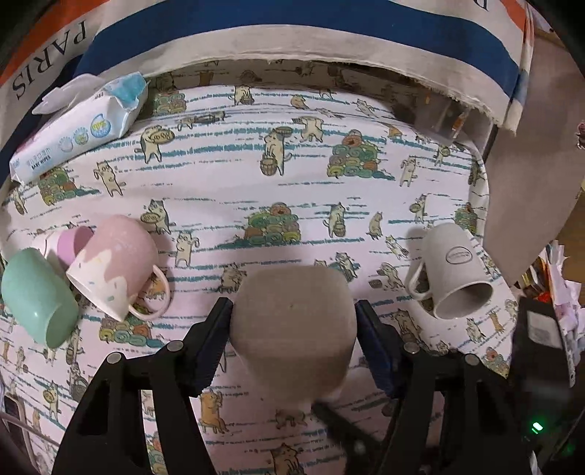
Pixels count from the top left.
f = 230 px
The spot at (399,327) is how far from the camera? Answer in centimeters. The spot at (399,327) sits about 21.8 cm away.
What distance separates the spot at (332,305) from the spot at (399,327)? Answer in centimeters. Estimated: 16.1 cm.
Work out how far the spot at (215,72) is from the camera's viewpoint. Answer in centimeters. About 25.2 cm from the camera.
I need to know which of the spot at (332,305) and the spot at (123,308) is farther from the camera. The spot at (123,308) is further.
